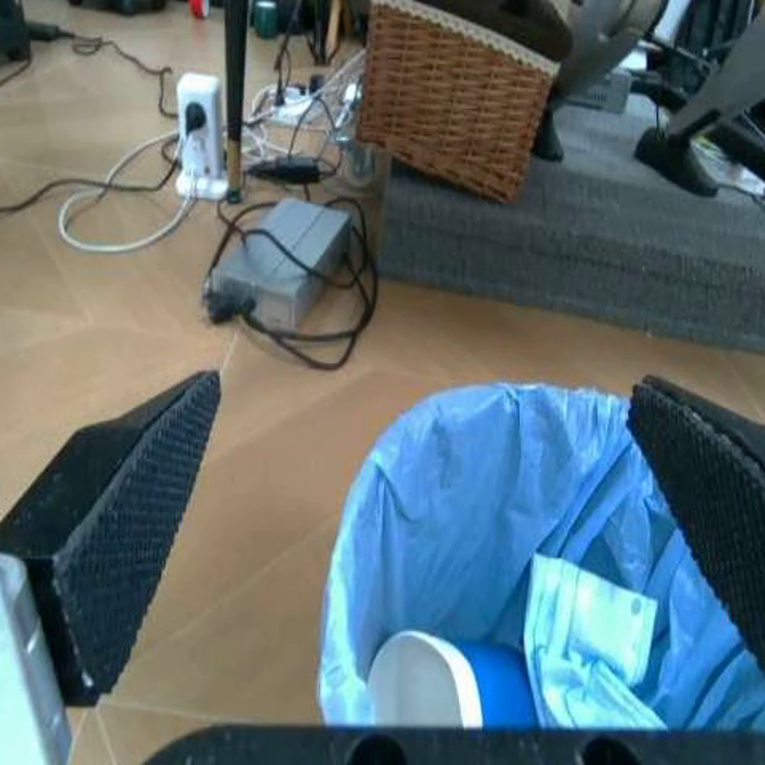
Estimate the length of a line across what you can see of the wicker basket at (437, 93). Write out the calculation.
True size ≈ 28.2 cm
Edges: (365, 64), (535, 132)
Size in the image = sqrt((535 - 365)^2 + (132 - 64)^2) = 183 px
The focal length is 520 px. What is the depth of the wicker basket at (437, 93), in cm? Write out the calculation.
Depth = focal length * true size / size in the image = 520 * 28.2 / 183 = 80.1 cm
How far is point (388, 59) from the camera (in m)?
0.796
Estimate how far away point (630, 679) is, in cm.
30.4
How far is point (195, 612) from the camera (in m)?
0.465
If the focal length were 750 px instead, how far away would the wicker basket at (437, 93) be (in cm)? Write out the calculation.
Depth = focal length * true size / size in the image = 750 * 28.2 / 183 = 115.6 cm
